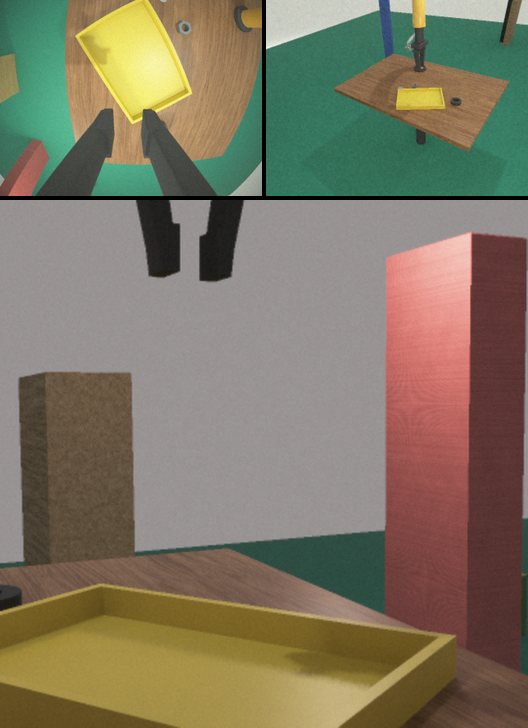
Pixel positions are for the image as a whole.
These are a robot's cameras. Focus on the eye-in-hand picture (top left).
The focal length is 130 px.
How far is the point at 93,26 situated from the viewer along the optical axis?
245 millimetres

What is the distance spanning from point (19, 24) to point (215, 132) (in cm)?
181.4

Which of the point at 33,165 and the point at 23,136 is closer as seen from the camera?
the point at 33,165

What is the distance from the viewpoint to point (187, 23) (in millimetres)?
250

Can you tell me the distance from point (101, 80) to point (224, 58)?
0.362 m

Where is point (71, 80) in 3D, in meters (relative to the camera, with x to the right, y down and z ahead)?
(-0.159, -0.048, 0.316)

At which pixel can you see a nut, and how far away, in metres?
[186, 26], 0.260 metres

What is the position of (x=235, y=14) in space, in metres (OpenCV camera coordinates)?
(0.317, -0.254, 0.232)

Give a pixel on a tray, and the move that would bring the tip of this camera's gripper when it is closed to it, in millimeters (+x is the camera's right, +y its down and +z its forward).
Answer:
(136,59), offset (15, -113, 198)

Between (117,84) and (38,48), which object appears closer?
(117,84)

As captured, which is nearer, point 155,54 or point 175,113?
point 155,54

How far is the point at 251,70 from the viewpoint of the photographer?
0.310 metres

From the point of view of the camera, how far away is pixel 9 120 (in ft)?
4.197

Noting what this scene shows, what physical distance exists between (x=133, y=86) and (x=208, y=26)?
0.272m

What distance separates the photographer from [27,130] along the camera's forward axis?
1.333 meters

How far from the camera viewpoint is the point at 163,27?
0.817 feet

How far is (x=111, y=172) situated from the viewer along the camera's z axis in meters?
1.643

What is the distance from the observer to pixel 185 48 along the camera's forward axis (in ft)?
0.951

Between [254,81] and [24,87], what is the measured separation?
1.871 metres
